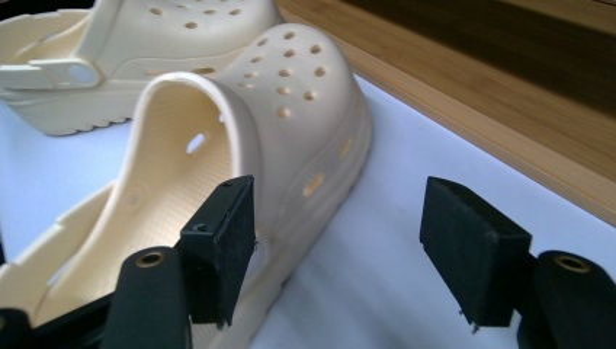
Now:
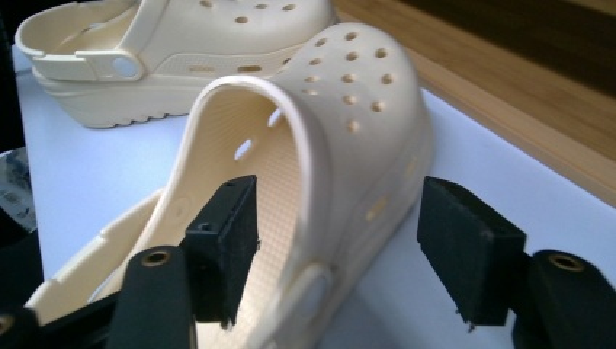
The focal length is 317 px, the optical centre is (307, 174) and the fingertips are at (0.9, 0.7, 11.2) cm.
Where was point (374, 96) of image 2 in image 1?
[307, 87]
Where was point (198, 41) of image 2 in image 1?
[151, 47]
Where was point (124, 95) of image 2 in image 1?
[83, 101]
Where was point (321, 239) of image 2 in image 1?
[256, 211]
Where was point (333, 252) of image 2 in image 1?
[271, 223]
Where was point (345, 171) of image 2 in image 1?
[276, 152]
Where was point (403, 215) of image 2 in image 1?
[343, 194]
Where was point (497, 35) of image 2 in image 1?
[431, 30]
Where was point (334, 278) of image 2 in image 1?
[275, 250]
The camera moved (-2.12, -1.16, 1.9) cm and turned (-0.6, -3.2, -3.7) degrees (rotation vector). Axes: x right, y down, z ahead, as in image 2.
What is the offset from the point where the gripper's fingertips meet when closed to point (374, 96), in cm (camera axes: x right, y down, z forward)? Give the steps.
In image 1: (307, 87)
Lens distortion: small
Without the rotation = (307, 87) rotated by (0.6, 3.2, 3.7) degrees = (330, 84)
Shift in x = 330 - 374 = -44 px
Pixels from centre = 330 - 307 = 23 px
Depth = (focal length × move right - pixels from centre × move ahead) / shift = (317 × (-2.12) - 23 × 1.9) / (-44) = (-672.04 - 43.7) / (-44) = -715.74 / (-44) = 16.3 cm
Right of the camera = (x - centre x) × depth / focal length = (374 - 307) × 16.3 / 317 = 3.4 cm
Down from the camera = (y - centre y) × depth / focal length = (96 - 174) × 16.3 / 317 = -4.0 cm
Offset = (right, down, depth) - fingertips = (3.4, -4.0, 16.3) - (0.9, 0.7, 11.2) = (2.5, -4.7, 5.1) cm
Would closing now pinch that exact spot? no
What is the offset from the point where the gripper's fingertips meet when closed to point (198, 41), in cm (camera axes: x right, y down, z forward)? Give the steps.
In image 1: (151, 47)
Lens distortion: small
Without the rotation = (151, 47) rotated by (0.6, 3.2, 3.7) degrees = (180, 37)
Shift in x = 180 - 198 = -18 px
Pixels from centre = 180 - 307 = -127 px
Depth = (focal length × move right - pixels from centre × move ahead) / shift = (317 × (-2.12) - (-127) × 1.9) / (-18) = (-672.04 - (-241.3)) / (-18) = -430.74 / (-18) = 23.9 cm
Right of the camera = (x - centre x) × depth / focal length = (198 - 307) × 23.9 / 317 = -8.2 cm
Down from the camera = (y - centre y) × depth / focal length = (41 - 174) × 23.9 / 317 = -10.0 cm
Offset = (right, down, depth) - fingertips = (-8.2, -10.0, 23.9) - (0.9, 0.7, 11.2) = (-9.1, -10.7, 12.7) cm
Would closing now pinch that exact spot? no
